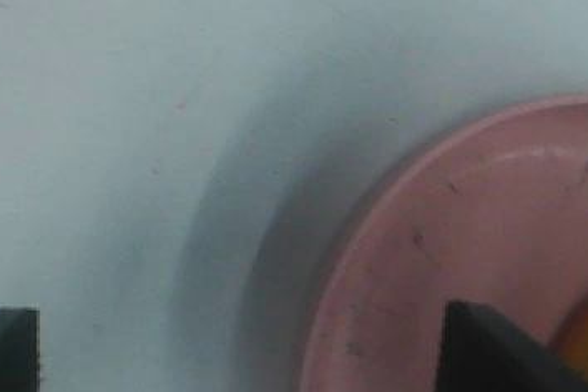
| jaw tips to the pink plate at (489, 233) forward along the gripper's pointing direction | 140 mm. |
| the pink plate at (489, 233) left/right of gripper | Right. |
